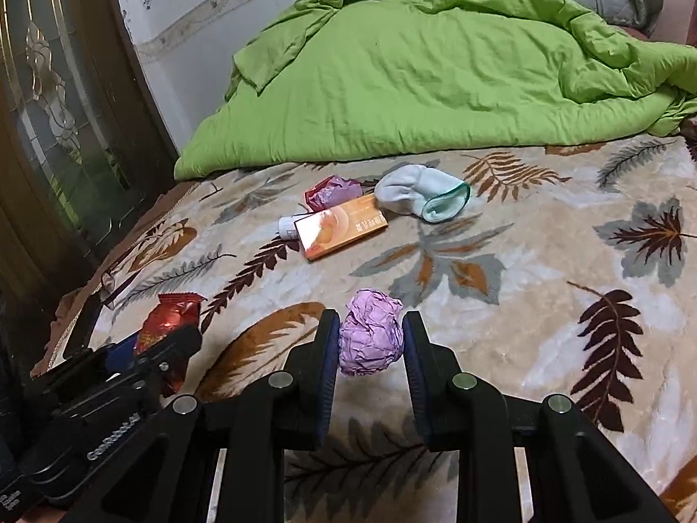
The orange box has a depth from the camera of 0.36 m.
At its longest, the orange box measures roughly 0.09 m.
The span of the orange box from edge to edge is 0.05 m.
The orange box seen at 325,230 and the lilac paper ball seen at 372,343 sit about 0.25 m from each other.
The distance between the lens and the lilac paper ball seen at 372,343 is 0.11 m.
